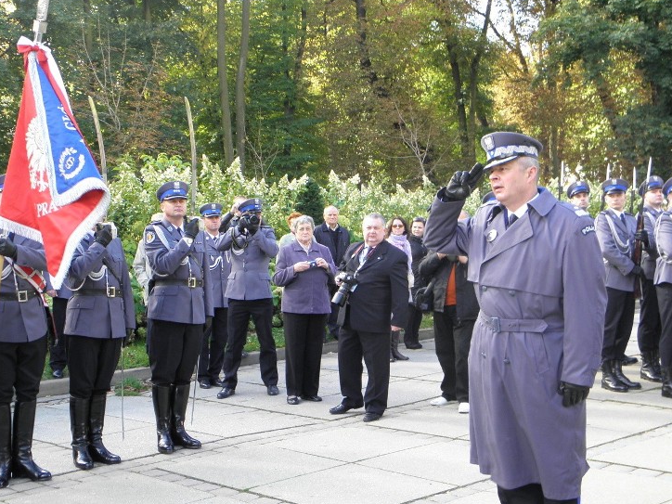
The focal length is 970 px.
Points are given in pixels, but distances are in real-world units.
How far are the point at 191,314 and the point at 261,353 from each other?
3.03 meters

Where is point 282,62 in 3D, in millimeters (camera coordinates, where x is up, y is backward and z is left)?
(7430, -38099, 2095)

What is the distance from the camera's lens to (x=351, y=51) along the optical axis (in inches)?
1440

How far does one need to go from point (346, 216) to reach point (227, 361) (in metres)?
7.29

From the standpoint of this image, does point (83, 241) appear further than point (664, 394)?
No

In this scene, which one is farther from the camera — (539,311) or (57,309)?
(57,309)

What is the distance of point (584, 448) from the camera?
4.46m

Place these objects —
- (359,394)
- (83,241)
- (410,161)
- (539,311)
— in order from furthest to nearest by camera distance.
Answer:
(410,161) > (359,394) > (83,241) > (539,311)

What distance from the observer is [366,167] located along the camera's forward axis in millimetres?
37063

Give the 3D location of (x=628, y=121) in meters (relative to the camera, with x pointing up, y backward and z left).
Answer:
(4.19, -31.31, -9.38)

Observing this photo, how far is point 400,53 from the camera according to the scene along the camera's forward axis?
36.8 metres

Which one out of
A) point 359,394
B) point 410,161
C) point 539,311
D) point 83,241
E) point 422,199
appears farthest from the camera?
point 410,161

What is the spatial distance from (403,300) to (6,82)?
2114 centimetres

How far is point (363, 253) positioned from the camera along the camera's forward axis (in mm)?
9608

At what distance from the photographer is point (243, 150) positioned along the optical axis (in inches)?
1262

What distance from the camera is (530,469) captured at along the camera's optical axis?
436 centimetres

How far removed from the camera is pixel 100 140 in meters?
6.90

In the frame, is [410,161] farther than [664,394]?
Yes

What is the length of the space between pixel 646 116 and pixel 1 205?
27655mm

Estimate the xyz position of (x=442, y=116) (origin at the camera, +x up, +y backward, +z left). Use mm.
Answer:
(5548, -39877, -4349)

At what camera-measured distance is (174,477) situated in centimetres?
692

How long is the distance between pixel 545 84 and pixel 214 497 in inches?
1160

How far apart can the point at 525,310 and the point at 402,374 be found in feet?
25.2
